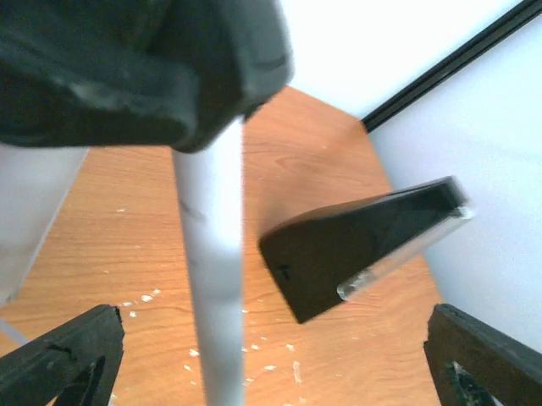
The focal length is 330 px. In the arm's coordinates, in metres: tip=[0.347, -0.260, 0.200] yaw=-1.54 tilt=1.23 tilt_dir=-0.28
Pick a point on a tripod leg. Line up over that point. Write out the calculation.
Tripod leg: at (209, 173)
Going straight down, the gripper lands at: (76, 402)
Gap right in the image: about -0.043 m (measured parallel to the ground, though from here the point appears right of the landing spot)
Gap up in the image: about 0.009 m
Image right, in the arm's axes = (cos(yaw), sin(yaw)) = (cos(-1.54), sin(-1.54)) = (0.031, -1.000)
Image up, in the arm's axes = (-sin(yaw), cos(yaw)) = (1.000, 0.031)
Move = gap right * image right + gap up * image up = -0.043 * (0.031, -1.000) + 0.009 * (1.000, 0.031) = (0.008, 0.043) m
Target = tip + move = (0.347, -0.260) + (0.008, 0.043) = (0.355, -0.217) m
Distance to move = sqrt(0.008^2 + 0.043^2) = 0.044 m
Lined up before moving (within 0.02 m)? 0.044 >= 0.02, so no
